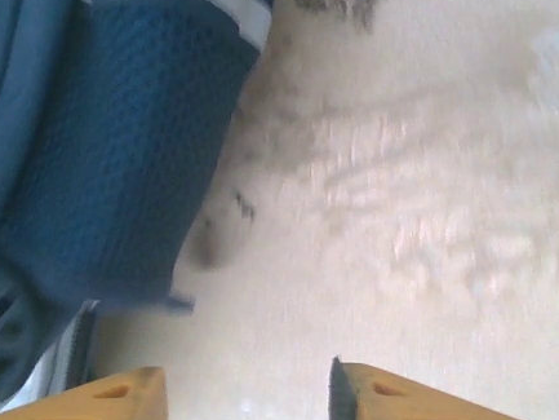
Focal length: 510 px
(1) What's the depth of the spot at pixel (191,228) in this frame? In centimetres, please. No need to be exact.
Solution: The spot at pixel (191,228) sits about 19 centimetres away.
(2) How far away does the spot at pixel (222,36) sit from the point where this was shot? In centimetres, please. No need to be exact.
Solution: 12 centimetres or so.
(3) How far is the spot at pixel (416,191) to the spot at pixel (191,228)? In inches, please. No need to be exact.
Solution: roughly 3 inches
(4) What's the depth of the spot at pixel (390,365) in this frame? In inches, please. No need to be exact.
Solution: That's 6 inches.
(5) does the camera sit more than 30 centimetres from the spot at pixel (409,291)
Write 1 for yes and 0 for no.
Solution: 0
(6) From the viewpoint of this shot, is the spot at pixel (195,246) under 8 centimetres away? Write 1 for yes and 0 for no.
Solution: 0
